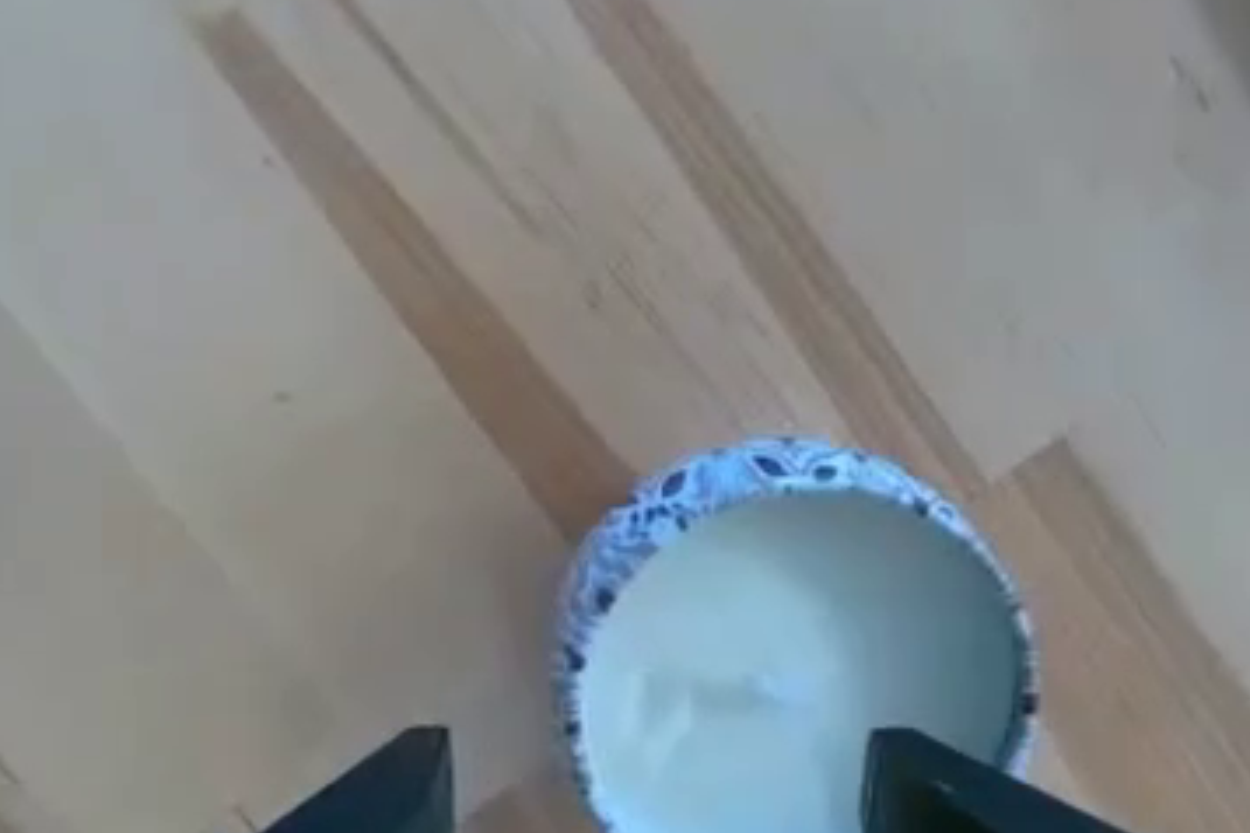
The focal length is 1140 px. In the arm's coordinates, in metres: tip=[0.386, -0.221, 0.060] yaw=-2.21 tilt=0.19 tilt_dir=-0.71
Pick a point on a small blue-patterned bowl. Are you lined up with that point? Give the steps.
Small blue-patterned bowl: at (789, 670)
Where the gripper would land: (650, 669)
Offset right in the image ≈ 0.019 m
Offset up in the image ≈ -0.001 m
Image right, in the arm's axes = (cos(yaw), sin(yaw)) = (cos(-2.21), sin(-2.21)) = (-0.597, -0.803)
Image up, in the arm's axes = (-sin(yaw), cos(yaw)) = (0.803, -0.597)
Move = offset right × image right + offset up × image up = 0.019 × (-0.597, -0.803) + (-0.001) × (0.803, -0.597) = (-0.012, -0.015) m
Goal = tip + move = (0.386, -0.221) + (-0.012, -0.015) = (0.374, -0.236) m
Length of the move = √((-0.012)² + (-0.015)²) = 0.019 m
Lined up (within 0.02 m)? 0.019 < 0.02, so yes
